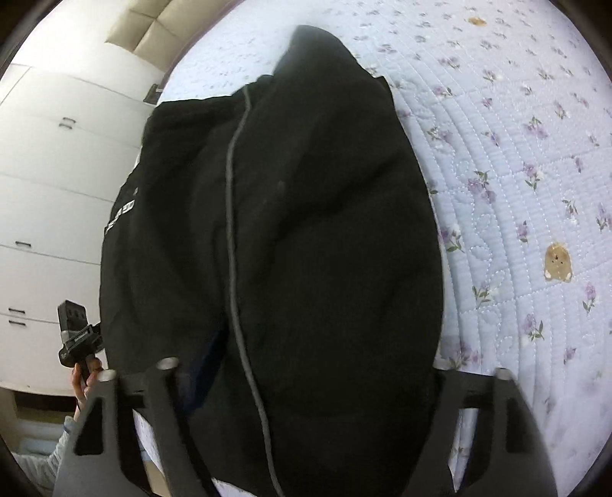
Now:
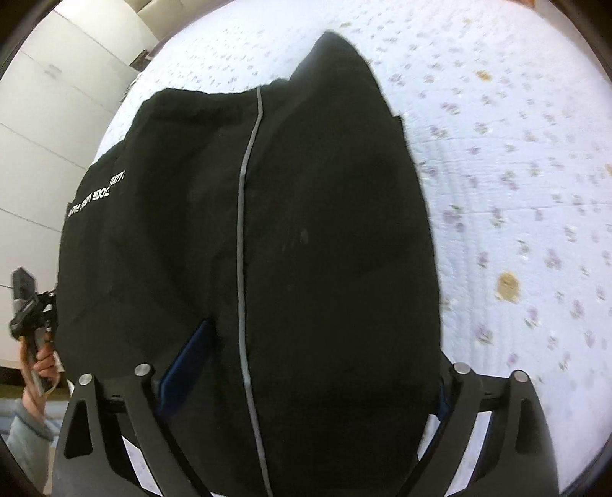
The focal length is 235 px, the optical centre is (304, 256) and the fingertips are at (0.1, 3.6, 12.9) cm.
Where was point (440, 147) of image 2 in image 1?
[448, 107]
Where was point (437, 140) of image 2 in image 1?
[443, 100]
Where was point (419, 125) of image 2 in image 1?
[420, 88]
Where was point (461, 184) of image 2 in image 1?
[482, 143]
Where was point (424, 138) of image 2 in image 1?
[429, 101]
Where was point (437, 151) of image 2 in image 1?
[446, 112]
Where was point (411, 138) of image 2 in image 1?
[415, 105]
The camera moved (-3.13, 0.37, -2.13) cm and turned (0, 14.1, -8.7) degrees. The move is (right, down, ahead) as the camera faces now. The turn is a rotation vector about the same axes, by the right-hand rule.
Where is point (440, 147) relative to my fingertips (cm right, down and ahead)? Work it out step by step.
In image 1: (448, 107)
Lens distortion: too large to triangulate
Depth: about 16.4 cm
Right of the camera: about 11.8 cm
Down from the camera: about -9.5 cm
From the fingertips = (right, down, depth) - fingertips = (11.8, -9.5, 16.4) - (0.1, 3.6, 12.9) = (11.7, -13.1, 3.5) cm
Would the fingertips close on that exact spot? no
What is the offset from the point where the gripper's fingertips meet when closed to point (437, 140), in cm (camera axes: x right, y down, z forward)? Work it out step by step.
In image 1: (443, 100)
Lens distortion: too large to triangulate
Depth: about 16.6 cm
Right of the camera: about 11.8 cm
Down from the camera: about -10.3 cm
From the fingertips = (right, down, depth) - fingertips = (11.8, -10.3, 16.6) - (0.1, 3.6, 12.9) = (11.7, -13.9, 3.7) cm
Would the fingertips close on that exact spot? no
